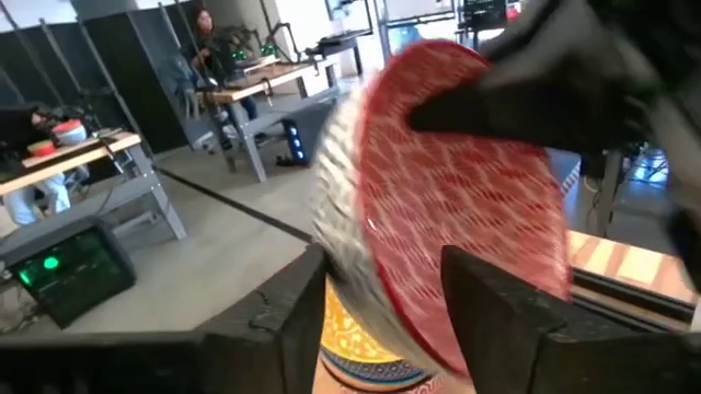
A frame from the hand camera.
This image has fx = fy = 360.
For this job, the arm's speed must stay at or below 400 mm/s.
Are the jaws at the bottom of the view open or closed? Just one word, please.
Open
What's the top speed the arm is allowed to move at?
400 mm/s
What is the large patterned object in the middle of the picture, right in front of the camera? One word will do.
Bowl
what correction lines the end effector up with the yellow bowl seen at (367, 356)? horizontal and vertical
A rough figure will do.
Left 1 mm; down 126 mm.
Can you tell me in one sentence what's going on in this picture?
A tilted bowl with a red patterned inside is up close to dark gripper jaws, with a yellow patterned piece below it and workbenches in the room behind.
Given the gripper's current pointing direction, how far ahead of the fingertips is the yellow bowl seen at (367, 356)? A rough figure will do.
Approx. 94 mm.
